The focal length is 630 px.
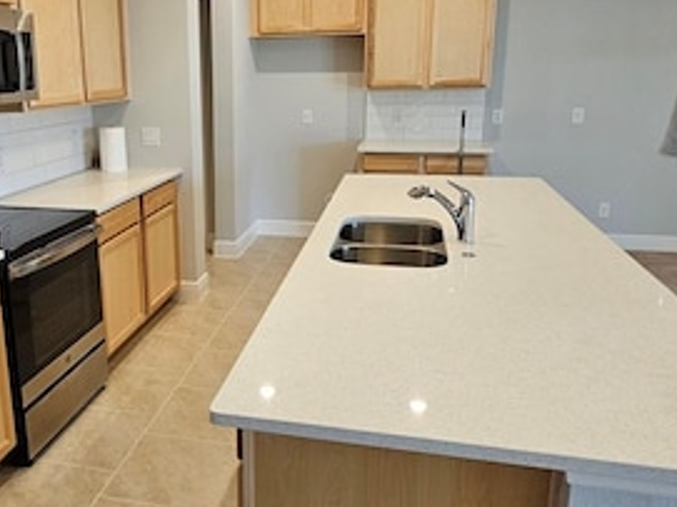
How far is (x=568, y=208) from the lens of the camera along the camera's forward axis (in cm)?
281

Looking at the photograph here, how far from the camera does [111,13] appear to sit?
334cm

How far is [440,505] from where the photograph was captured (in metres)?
1.25

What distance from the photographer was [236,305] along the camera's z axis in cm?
403

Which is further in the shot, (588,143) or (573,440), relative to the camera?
(588,143)

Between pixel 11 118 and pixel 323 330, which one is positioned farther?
pixel 11 118

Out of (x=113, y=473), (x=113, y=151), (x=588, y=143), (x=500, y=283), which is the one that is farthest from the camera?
(x=588, y=143)

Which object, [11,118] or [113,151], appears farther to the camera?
[113,151]

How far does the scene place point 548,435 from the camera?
1123 mm

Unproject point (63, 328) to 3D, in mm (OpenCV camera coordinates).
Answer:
(-1138, 303, 2450)

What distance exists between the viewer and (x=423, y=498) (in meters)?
1.25

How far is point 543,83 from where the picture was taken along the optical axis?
5226 millimetres

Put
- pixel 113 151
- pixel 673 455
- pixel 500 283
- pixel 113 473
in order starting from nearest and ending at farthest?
pixel 673 455 < pixel 500 283 < pixel 113 473 < pixel 113 151

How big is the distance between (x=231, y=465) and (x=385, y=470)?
1.33 meters

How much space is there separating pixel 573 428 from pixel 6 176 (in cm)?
277

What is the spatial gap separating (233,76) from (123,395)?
2642mm

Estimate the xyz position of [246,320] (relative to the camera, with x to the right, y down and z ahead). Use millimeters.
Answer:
(-593, 397, 3805)

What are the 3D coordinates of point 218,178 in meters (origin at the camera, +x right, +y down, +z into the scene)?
(-0.97, -0.59, 4.81)

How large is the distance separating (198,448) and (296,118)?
349 cm

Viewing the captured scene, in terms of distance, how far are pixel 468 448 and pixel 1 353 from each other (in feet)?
5.46

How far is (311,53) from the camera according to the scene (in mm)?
5251

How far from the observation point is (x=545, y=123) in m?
5.30

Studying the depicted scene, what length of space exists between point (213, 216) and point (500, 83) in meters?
2.50
